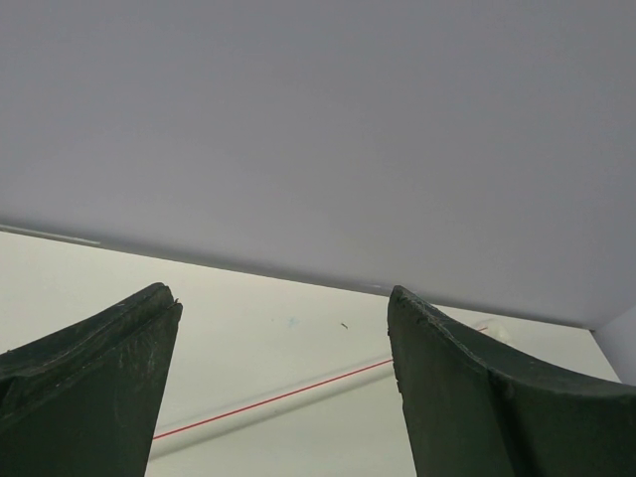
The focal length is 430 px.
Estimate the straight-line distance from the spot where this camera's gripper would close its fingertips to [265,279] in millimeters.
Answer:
496

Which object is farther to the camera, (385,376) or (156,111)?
(385,376)

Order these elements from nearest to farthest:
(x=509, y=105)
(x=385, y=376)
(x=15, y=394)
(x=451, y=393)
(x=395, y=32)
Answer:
(x=15, y=394)
(x=451, y=393)
(x=395, y=32)
(x=509, y=105)
(x=385, y=376)

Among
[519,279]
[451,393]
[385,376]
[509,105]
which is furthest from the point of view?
[519,279]

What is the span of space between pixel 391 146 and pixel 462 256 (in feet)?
0.859

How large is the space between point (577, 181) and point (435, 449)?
0.615 m

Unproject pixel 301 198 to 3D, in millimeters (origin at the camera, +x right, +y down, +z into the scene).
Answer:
(-23, -52, 564)

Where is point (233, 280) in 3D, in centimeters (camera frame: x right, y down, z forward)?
(-12.3, 6.1, 61.4)

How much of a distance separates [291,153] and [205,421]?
1.050ft

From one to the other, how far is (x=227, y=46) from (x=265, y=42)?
0.038 meters

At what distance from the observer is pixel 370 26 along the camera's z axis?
0.415m

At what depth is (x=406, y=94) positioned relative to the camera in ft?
1.556

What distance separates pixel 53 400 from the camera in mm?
73

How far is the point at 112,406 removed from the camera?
97 millimetres

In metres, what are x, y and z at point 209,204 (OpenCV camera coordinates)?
(-0.142, -0.045, 0.554)

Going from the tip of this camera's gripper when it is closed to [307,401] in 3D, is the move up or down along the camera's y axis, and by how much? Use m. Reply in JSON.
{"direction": "down", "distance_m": 0.185}

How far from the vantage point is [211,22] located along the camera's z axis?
394 millimetres

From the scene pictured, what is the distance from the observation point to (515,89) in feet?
1.594

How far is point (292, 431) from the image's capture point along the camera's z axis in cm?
50.3

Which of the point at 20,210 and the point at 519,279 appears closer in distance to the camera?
the point at 20,210

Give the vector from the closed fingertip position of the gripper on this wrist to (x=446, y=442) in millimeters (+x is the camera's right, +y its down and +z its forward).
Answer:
(39, 24, -60)

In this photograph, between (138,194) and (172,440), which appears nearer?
(172,440)

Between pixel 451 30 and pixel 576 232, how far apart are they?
0.417 meters

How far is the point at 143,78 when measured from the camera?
1.392 feet

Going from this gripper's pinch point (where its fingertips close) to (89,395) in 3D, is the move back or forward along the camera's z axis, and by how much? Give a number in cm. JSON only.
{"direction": "back", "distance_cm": 6.2}

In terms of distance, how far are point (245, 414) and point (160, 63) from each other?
0.390 m

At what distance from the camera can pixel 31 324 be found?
0.468m
